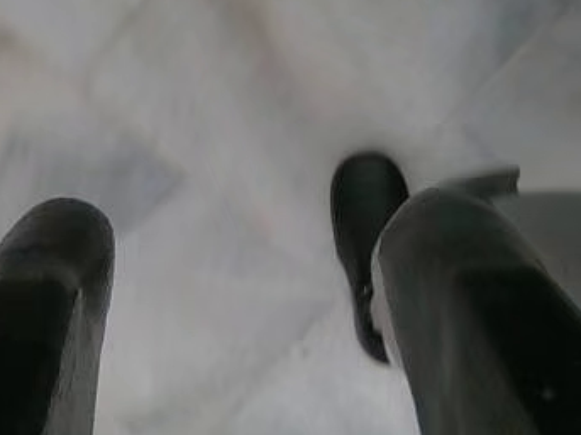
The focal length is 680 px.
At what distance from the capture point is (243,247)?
0.62 m

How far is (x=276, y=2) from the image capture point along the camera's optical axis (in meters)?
0.58

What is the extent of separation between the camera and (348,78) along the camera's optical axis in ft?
1.95

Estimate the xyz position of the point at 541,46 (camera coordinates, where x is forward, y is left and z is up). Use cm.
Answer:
(59.3, -20.4, 14.1)

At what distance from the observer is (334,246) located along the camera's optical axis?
2.022 feet

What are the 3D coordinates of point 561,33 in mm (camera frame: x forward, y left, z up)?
(591, -220, 152)

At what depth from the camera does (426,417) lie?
0.309 ft

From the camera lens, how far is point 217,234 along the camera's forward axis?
614 mm

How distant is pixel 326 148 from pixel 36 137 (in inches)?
10.28

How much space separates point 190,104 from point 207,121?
0.069 feet

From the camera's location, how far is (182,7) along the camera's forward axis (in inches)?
22.93

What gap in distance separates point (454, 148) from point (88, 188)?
1.062ft

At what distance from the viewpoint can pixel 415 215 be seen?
9.9 cm

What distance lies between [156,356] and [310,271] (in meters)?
0.16

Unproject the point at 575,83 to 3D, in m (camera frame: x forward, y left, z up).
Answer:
(0.598, -0.233, 0.111)

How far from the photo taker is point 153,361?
24.88 inches

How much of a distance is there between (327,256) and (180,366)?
0.561 ft

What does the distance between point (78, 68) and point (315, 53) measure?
0.21 meters
